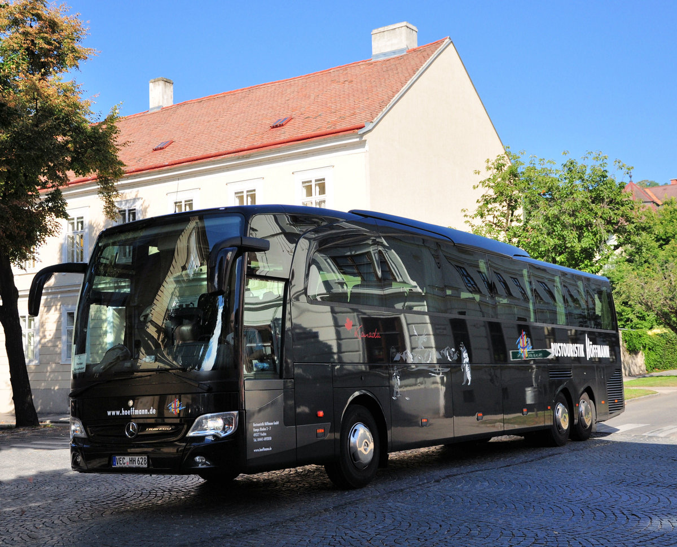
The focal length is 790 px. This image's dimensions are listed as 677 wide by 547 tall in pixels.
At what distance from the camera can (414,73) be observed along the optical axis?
28.0 metres

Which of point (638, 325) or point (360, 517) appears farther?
point (638, 325)

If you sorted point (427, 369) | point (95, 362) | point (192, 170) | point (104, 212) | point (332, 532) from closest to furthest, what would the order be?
point (332, 532) < point (95, 362) < point (427, 369) < point (104, 212) < point (192, 170)

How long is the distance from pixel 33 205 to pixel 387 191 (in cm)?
1108

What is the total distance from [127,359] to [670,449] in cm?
936

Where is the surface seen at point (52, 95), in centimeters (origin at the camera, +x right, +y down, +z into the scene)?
(-706, -438, 1938)

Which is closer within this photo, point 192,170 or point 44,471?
point 44,471

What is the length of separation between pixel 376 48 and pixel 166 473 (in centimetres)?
2666

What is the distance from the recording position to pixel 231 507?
8398 mm

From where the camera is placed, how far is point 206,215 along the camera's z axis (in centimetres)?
851

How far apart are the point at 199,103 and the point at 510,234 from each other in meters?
15.8

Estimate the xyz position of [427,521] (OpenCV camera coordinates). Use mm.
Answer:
(822, 2283, 7227)

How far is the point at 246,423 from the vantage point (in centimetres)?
778

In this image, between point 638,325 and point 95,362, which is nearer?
point 95,362

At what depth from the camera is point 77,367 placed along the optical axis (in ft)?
27.9

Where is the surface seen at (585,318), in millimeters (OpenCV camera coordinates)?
(5045, 911, 16062)

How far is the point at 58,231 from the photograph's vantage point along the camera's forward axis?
2198cm

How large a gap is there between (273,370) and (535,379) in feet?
22.7

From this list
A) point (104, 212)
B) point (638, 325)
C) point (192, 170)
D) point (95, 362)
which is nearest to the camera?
point (95, 362)

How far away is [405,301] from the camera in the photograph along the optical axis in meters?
10.6

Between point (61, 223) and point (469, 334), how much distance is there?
23.9 meters

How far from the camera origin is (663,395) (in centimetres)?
2827

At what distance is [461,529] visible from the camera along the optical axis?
270 inches
